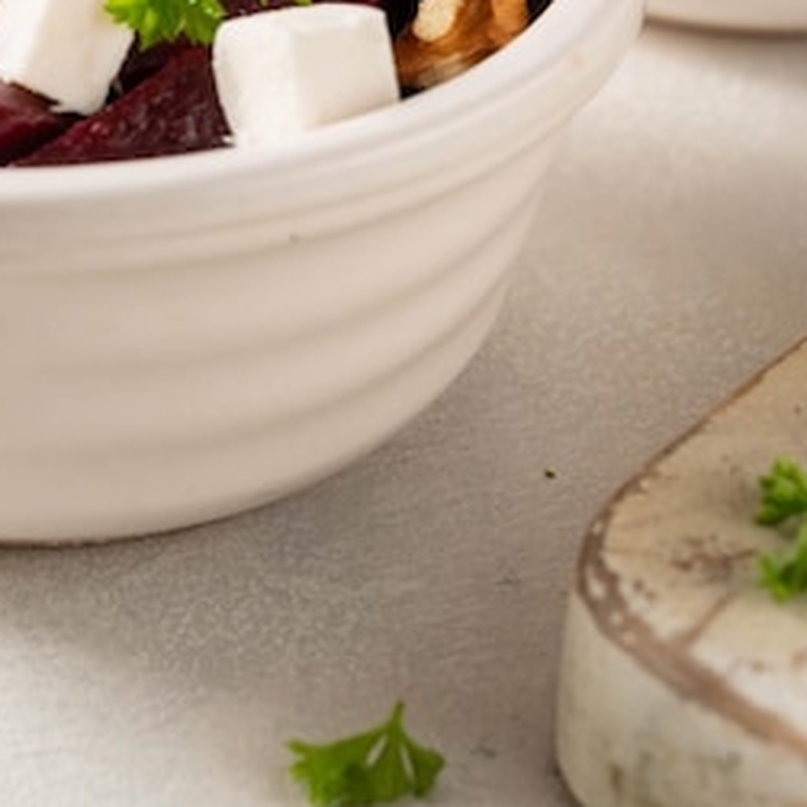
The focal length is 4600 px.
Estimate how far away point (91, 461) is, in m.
0.568
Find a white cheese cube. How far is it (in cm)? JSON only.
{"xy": [300, 69], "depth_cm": 55.6}
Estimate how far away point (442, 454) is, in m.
0.620
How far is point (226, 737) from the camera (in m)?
0.571
